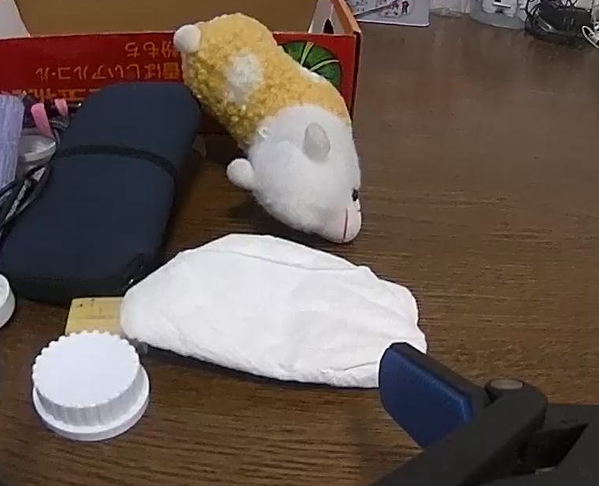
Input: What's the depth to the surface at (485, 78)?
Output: Roughly 20.8 inches.
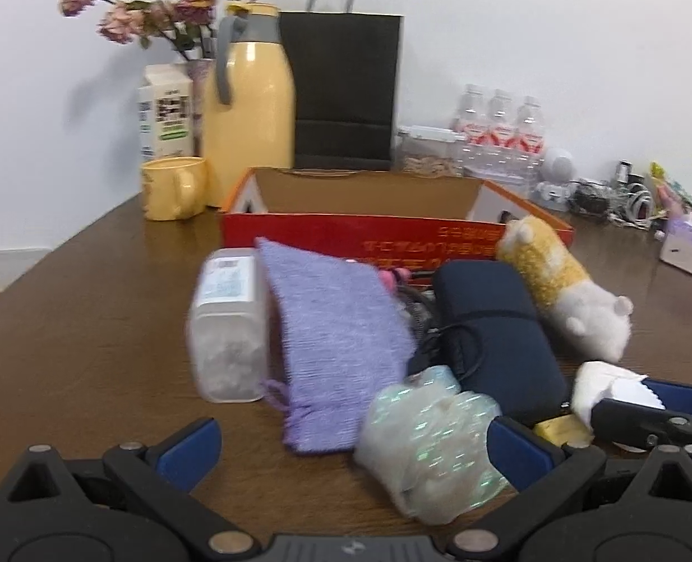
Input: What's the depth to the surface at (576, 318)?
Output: Roughly 10.8 inches.
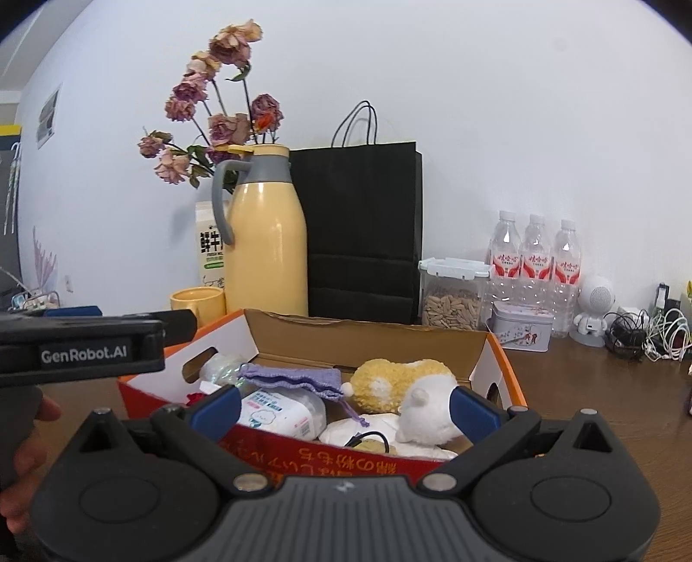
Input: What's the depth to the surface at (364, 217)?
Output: Roughly 21.1 inches.
